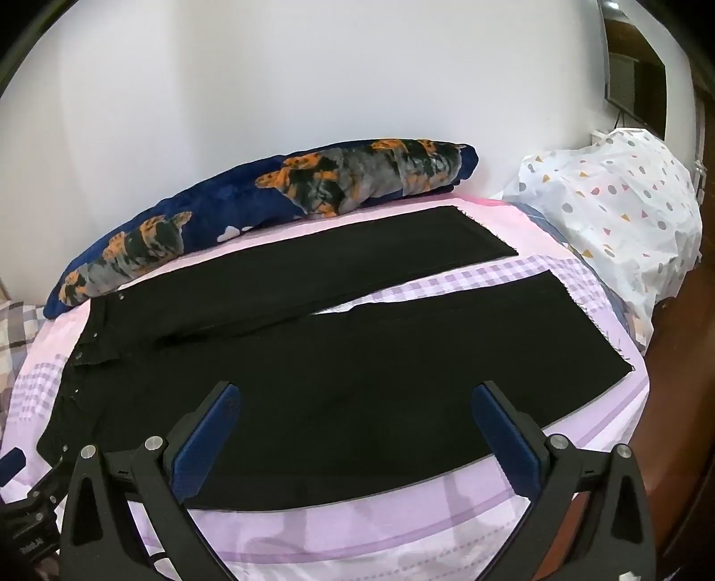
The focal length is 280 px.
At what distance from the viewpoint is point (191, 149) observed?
456mm

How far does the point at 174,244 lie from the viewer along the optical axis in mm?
435

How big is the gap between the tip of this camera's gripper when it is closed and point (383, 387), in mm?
117

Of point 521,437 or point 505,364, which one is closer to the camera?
point 521,437

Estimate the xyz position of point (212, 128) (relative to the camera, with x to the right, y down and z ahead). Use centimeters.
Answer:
(-30.9, -37.4, 44.4)

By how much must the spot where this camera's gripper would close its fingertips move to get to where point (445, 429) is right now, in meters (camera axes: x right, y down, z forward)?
(0.072, 0.067, 0.071)

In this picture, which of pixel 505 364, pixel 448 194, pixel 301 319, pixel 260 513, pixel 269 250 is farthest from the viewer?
pixel 448 194

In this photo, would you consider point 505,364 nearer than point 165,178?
Yes

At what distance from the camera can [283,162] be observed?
1.447ft

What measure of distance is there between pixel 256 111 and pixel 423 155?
0.363 metres

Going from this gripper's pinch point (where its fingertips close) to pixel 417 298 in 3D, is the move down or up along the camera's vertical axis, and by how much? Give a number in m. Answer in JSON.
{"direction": "up", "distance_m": 0.042}

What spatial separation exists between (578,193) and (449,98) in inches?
16.87

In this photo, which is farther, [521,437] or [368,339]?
[368,339]

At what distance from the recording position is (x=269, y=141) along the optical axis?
0.500 m

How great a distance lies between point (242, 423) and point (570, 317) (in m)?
0.380

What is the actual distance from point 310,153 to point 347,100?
18.0 cm

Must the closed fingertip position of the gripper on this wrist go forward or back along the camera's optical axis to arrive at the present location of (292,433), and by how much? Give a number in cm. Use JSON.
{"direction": "forward", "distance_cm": 8.1}

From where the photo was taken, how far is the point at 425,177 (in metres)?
0.505

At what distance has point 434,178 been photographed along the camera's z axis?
1.675 ft

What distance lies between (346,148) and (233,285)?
1.051 feet

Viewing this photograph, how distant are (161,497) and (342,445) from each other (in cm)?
17.6

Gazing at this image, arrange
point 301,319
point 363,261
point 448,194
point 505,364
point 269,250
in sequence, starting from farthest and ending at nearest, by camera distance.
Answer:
point 448,194 > point 269,250 > point 363,261 > point 301,319 > point 505,364

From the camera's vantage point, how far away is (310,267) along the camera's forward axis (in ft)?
1.258

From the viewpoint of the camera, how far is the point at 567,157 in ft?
1.993

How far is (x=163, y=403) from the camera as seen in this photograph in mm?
229

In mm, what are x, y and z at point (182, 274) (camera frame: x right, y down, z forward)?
(-302, -50, 409)

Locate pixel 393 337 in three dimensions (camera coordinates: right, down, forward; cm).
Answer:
(3.7, 3.5, 27.8)
